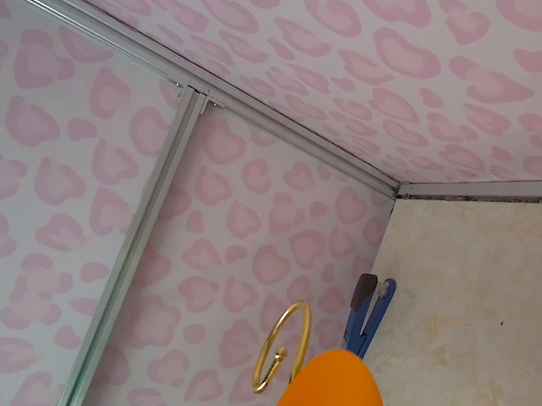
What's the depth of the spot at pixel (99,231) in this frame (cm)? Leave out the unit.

77.3

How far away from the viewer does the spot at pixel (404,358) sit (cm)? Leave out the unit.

60.9

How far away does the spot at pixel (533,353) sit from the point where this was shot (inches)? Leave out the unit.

15.7

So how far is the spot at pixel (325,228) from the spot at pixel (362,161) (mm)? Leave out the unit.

147

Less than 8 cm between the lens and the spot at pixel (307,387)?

Nope.

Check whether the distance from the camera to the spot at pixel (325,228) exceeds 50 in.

Nope.

